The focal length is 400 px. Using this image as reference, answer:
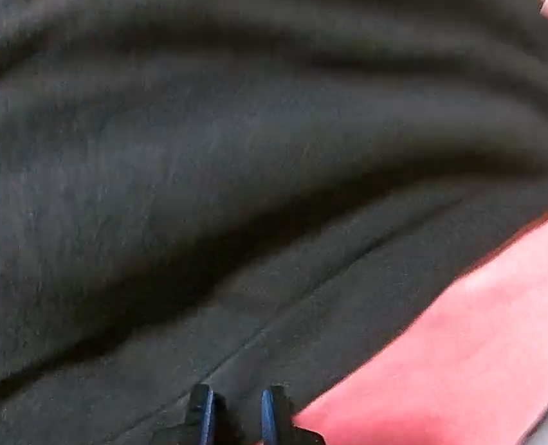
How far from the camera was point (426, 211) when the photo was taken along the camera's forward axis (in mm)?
189

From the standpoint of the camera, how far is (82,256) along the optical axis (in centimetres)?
13.7

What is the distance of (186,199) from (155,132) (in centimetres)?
3.1

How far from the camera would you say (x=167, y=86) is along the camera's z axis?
15.7 cm

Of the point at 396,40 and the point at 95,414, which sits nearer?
the point at 95,414

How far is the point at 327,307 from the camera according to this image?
16.6 centimetres

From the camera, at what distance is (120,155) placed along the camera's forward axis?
0.473 feet

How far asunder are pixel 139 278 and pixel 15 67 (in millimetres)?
119

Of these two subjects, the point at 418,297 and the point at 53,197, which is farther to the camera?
the point at 418,297

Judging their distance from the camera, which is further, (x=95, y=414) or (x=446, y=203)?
(x=446, y=203)

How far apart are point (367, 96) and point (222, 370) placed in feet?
0.453

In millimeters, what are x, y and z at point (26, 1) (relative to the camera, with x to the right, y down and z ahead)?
(-114, -116, 144)

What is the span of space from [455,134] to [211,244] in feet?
0.444

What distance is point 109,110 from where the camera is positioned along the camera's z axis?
0.151m

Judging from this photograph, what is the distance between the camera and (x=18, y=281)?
5.06 inches

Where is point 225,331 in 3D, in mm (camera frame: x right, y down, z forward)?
(-20, 45, 157)

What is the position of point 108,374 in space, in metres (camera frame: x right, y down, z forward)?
(-0.068, 0.061, 0.143)

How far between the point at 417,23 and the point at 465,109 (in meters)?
0.053

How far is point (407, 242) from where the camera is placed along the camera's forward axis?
0.183 metres

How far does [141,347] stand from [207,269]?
0.140 ft

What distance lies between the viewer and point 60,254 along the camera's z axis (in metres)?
0.133
